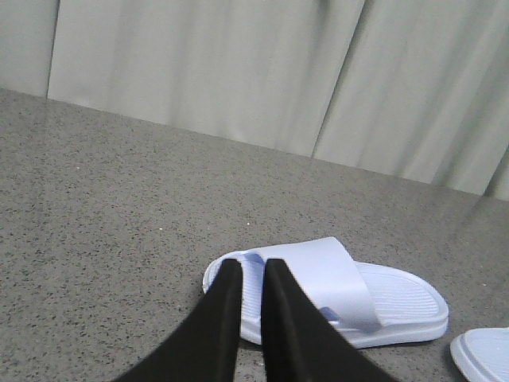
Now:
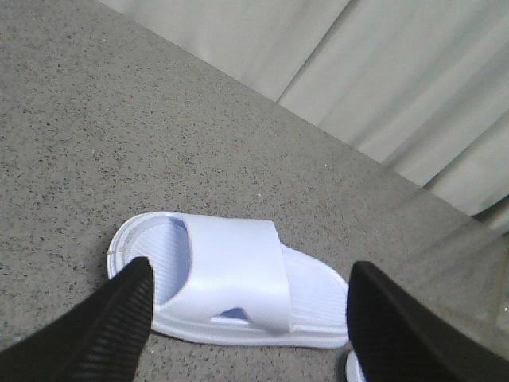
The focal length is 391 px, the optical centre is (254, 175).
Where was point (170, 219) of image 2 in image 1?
[245, 256]
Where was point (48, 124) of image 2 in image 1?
[131, 212]
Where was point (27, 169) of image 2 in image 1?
[125, 246]
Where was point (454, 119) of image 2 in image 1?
[483, 121]
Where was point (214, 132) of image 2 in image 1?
[263, 190]
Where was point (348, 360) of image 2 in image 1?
[452, 347]
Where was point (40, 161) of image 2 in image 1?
[133, 238]
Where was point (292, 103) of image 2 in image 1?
[325, 154]
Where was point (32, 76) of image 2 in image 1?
[112, 182]
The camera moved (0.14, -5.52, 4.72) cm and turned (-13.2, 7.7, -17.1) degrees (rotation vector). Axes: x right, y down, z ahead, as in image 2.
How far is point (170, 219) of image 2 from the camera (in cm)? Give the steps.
Same point in image 1: (245, 256)
Lens distortion: small
Without the rotation = (245, 256) rotated by (13.2, -7.7, 17.1) degrees = (183, 152)
Disparity in y = 152 - 219 = -67 px
Pixels from centre = 152 - 175 = -23 px
Depth = (focal length × move down - pixels from centre × move ahead) / disparity = (391 × (-5.52) - (-23) × 4.72) / (-67) = (-2158.32 - (-108.56)) / (-67) = -2049.76 / (-67) = 30.6 cm
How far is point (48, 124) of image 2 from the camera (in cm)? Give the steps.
Same point in image 1: (131, 212)
Lens distortion: small
Without the rotation = (131, 212) rotated by (13.2, -7.7, 17.1) degrees = (76, 73)
Disparity in y = 73 - 124 = -51 px
Pixels from centre = 73 - 175 = -102 px
Depth = (focal length × move down - pixels from centre × move ahead) / disparity = (391 × (-5.52) - (-102) × 4.72) / (-51) = (-2158.32 - (-481.44)) / (-51) = -1676.88 / (-51) = 32.9 cm
